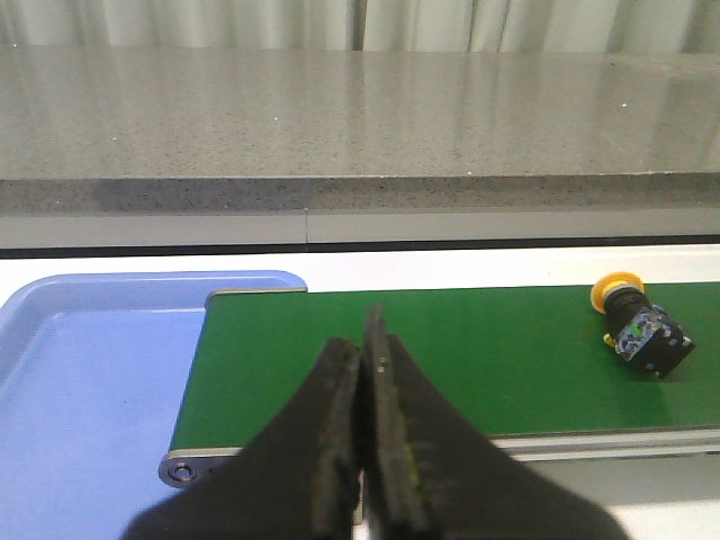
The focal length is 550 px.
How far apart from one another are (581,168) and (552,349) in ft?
0.925

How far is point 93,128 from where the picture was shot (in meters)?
0.684

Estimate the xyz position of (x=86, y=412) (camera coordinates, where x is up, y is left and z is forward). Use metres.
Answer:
(-0.125, 0.205, 0.414)

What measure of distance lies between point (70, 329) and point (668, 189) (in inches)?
24.34

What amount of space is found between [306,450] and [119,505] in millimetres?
340

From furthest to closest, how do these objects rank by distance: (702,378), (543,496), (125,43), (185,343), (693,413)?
(125,43) > (185,343) > (702,378) > (693,413) > (543,496)

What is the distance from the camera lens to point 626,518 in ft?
1.164

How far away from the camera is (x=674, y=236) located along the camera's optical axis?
0.653 m

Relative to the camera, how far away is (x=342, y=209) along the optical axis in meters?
0.601

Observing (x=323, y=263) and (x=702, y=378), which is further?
(x=323, y=263)

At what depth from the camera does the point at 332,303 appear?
0.433 metres

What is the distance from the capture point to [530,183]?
0.594m

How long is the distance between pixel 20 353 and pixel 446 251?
42.4 centimetres

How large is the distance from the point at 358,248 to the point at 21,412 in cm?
35.3

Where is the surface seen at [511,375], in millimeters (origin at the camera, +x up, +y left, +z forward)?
(-86, -100, 368)

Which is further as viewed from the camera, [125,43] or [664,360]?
[125,43]

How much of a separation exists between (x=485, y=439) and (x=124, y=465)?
1.204 ft

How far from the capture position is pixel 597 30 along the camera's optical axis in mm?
1181

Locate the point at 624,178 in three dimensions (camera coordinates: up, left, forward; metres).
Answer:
(0.071, -0.282, 0.595)

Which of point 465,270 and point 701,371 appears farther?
point 465,270

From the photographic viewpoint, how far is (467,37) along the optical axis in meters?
1.168

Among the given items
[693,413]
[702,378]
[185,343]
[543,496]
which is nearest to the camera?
[543,496]

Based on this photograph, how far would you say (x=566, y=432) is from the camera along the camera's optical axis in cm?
32.8
